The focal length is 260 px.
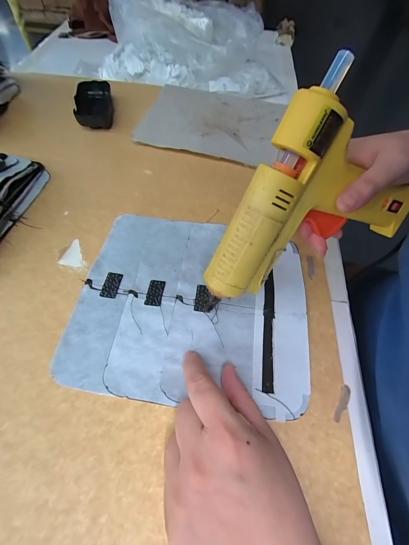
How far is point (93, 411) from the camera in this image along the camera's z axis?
207mm

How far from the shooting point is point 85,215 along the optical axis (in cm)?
31.8

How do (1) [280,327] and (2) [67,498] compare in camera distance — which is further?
(1) [280,327]

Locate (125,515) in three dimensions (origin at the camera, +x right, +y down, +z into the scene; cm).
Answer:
(-5.4, 16.6, 17.5)

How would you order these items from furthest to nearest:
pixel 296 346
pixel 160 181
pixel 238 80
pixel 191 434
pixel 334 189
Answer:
pixel 238 80 > pixel 160 181 > pixel 296 346 > pixel 334 189 > pixel 191 434

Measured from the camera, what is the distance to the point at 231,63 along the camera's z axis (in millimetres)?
577

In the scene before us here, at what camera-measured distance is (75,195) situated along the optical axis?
1.109ft

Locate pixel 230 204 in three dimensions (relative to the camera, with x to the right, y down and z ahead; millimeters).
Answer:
(33, -89, 334)

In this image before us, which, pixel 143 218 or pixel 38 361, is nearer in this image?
pixel 38 361

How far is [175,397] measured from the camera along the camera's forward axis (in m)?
0.207

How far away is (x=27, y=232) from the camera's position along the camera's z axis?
30.0 cm

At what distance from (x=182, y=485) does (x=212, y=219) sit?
26.1 centimetres

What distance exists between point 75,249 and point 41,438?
17.9cm

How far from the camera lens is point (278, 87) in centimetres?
64.1

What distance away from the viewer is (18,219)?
306 millimetres

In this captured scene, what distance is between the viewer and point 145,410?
0.210m

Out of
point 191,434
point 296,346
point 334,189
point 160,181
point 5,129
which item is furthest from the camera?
point 5,129

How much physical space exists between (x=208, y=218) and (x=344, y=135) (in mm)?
173

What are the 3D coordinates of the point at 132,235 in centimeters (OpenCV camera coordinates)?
(-8.5, -4.3, 30.3)

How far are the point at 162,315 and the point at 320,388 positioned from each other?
15.7 cm

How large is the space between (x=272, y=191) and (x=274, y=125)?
332 mm

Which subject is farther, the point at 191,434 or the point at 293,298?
the point at 293,298

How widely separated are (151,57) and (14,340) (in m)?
0.598
